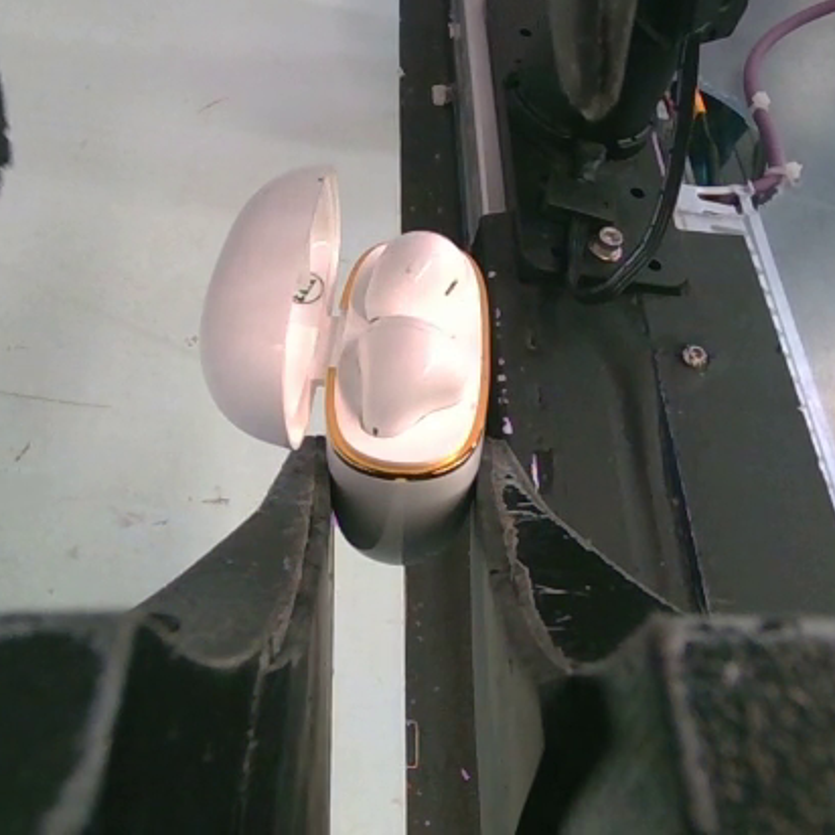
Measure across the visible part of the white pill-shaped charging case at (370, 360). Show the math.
Real size: about 4.8 cm
Edges: (236, 223), (478, 469)
Size in pixels = sqrt((478 - 236)^2 + (469 - 223)^2) = 345 px
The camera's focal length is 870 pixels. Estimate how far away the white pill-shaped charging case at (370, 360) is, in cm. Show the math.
Distance from the camera = focal length * real size / size in pixels = 870 * 4.8 / 345 = 12.1 cm
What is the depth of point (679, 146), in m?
0.342
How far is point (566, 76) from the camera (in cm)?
11.0
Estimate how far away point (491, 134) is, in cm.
38.2
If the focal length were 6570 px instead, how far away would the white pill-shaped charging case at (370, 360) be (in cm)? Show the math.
Distance from the camera = focal length * real size / size in pixels = 6570 * 4.8 / 345 = 91.4 cm
